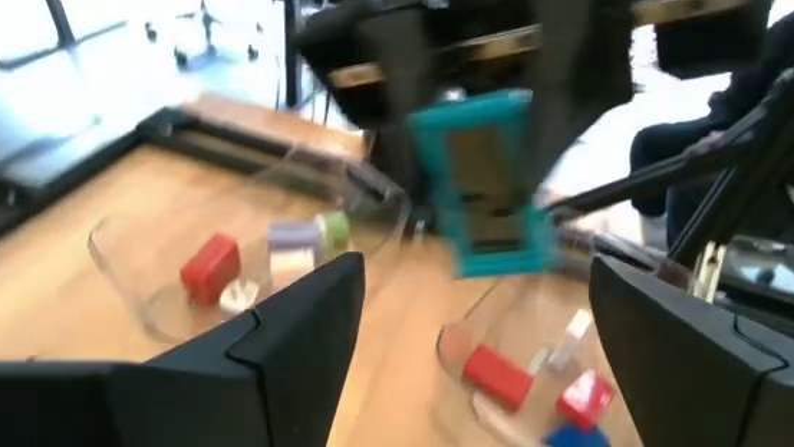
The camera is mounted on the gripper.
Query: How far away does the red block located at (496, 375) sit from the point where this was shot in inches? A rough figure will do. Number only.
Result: 17
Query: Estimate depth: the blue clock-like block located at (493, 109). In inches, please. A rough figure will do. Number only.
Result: 6
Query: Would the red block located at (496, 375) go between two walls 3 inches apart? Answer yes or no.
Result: Yes
